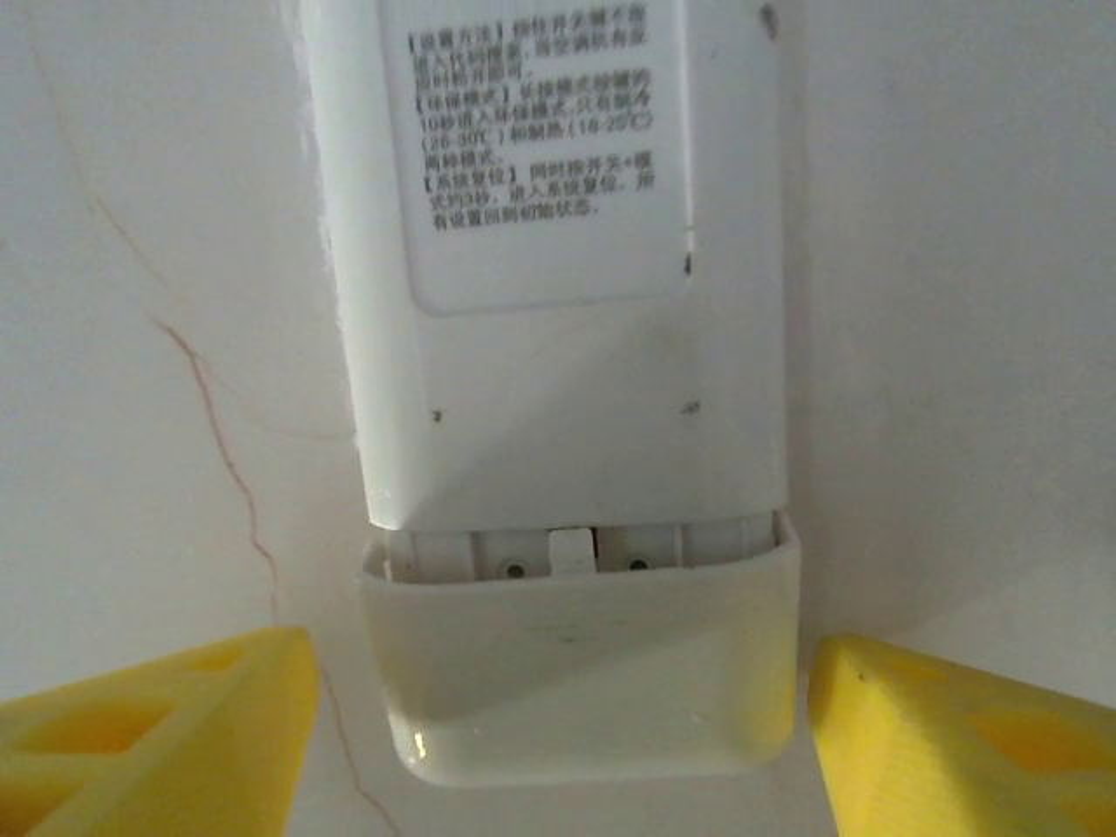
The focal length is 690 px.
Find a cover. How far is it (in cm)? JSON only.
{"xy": [576, 679], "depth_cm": 8.6}
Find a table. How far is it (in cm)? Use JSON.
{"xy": [140, 210], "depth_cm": 9.7}
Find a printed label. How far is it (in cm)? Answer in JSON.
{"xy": [530, 140], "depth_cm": 7.3}
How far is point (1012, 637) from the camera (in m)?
0.095
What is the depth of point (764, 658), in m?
0.086
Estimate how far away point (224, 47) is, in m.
0.091
